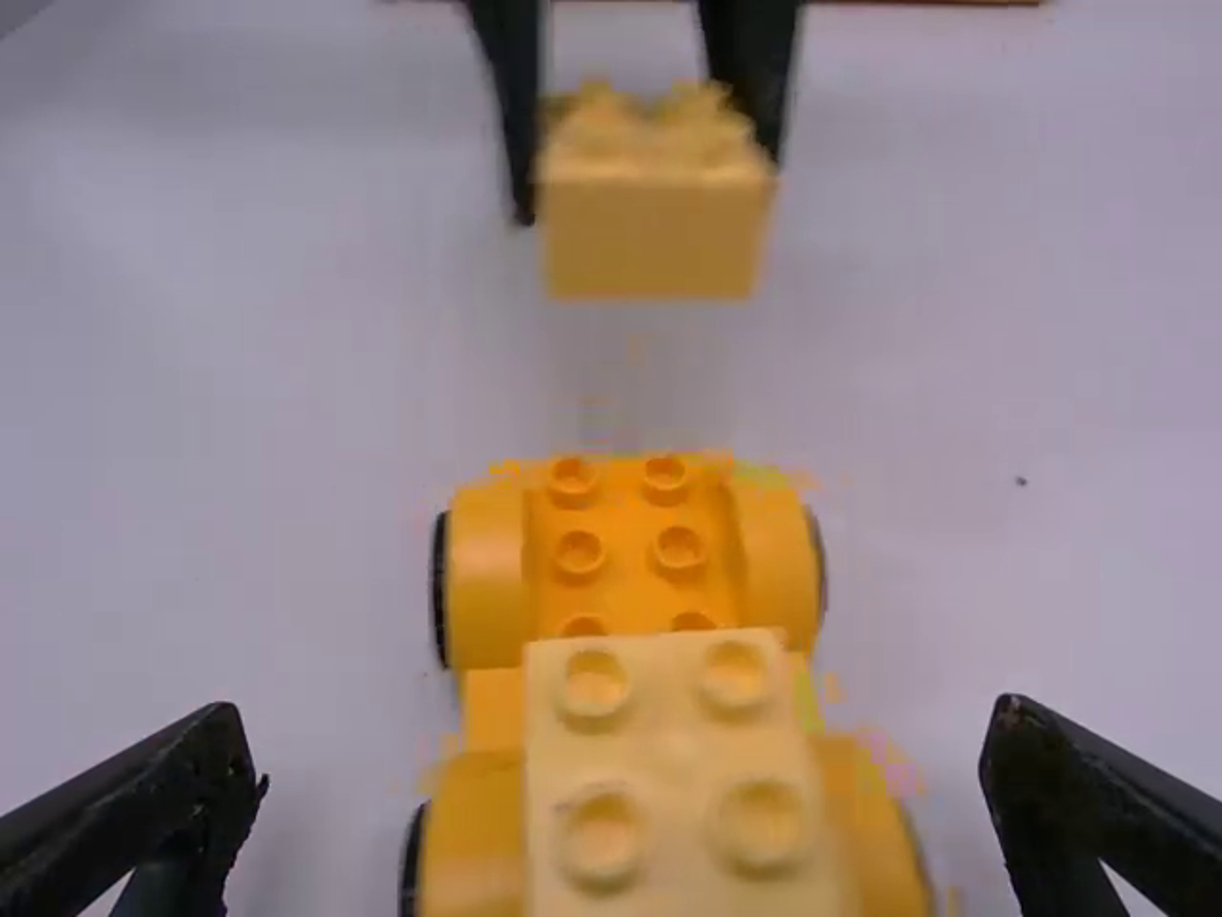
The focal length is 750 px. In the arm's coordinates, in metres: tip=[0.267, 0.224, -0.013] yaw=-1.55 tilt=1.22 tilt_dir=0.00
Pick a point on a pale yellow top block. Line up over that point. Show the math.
Pale yellow top block: at (673, 774)
Spot straight below the gripper: (618, 742)
Error right in the image ≈ 0.005 m
Error up in the image ≈ -0.008 m
Image right, in the arm's axes = (cos(yaw), sin(yaw)) = (cos(-1.55), sin(-1.55)) = (0.021, -1.000)
Image up, in the arm's axes = (-sin(yaw), cos(yaw)) = (1.000, 0.021)
Move = error right * image right + error up * image up = 0.005 * (0.021, -1.000) + (-0.008) * (1.000, 0.021) = (-0.008, -0.005) m
Goal = tip + move = (0.267, 0.224) + (-0.008, -0.005) = (0.259, 0.219) m
Length of the move = sqrt((-0.008)^2 + (-0.005)^2) = 0.009 m
Lined up to begin with (within 0.02 m)? 0.009 < 0.02, so yes
